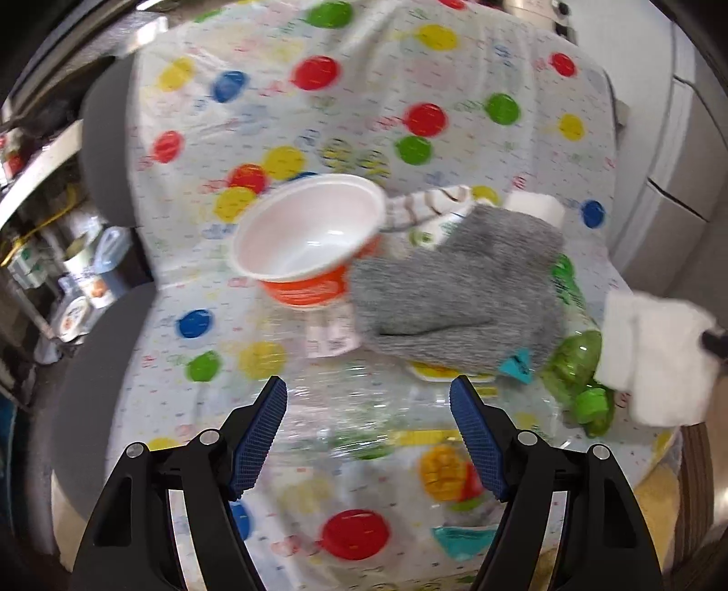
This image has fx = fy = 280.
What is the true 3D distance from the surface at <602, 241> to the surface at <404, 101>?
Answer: 35.5 centimeters
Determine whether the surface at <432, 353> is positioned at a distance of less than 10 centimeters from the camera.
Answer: No
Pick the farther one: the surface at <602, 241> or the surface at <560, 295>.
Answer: The surface at <602, 241>
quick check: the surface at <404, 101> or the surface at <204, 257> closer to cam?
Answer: The surface at <404, 101>
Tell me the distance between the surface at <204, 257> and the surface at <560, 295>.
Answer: 38.1 centimeters
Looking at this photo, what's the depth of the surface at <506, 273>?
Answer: 19.1 centimeters
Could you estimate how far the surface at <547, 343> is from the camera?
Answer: 18.7 centimeters
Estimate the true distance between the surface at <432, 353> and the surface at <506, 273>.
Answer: 8.5 centimeters
